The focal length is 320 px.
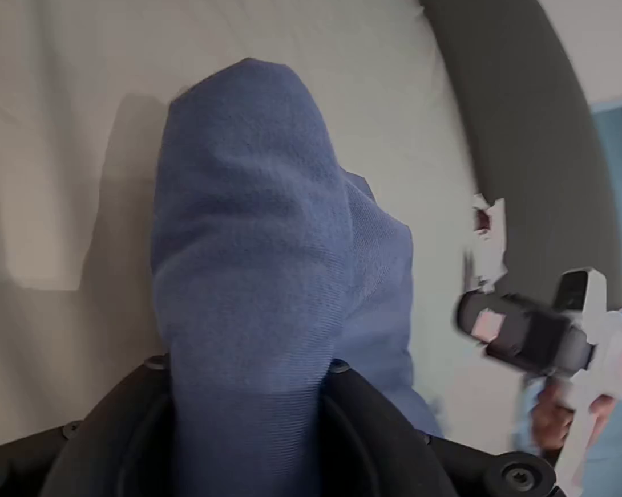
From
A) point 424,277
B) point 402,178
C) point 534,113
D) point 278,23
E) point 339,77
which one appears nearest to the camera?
point 278,23

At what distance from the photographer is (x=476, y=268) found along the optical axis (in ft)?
2.600

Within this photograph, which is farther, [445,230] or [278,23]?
[445,230]

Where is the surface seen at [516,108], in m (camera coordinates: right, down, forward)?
(0.740, -0.451, 0.935)

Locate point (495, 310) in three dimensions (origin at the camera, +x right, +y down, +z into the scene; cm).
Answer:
(14.2, 5.0, 22.7)

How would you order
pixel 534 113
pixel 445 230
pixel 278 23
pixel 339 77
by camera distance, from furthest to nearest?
1. pixel 534 113
2. pixel 445 230
3. pixel 339 77
4. pixel 278 23

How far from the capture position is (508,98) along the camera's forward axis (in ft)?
3.114

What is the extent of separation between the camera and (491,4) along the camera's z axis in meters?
0.956

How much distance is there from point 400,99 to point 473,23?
1.094 metres

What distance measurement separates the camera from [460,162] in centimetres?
77.5

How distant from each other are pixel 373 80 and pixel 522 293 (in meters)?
0.923

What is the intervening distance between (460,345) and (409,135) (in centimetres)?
38.8

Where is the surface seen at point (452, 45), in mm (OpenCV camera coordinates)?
(604, -776, 1067)

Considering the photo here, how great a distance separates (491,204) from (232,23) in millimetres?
1069

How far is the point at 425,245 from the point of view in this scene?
38.6cm

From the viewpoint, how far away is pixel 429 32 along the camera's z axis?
3.027 feet

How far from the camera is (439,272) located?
0.442 metres

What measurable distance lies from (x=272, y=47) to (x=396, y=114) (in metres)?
0.227

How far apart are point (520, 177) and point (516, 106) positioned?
256mm

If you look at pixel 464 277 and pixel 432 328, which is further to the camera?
pixel 464 277

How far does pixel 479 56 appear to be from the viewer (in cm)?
100.6

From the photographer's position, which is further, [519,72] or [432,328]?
[519,72]

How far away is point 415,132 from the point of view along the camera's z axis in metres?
0.417
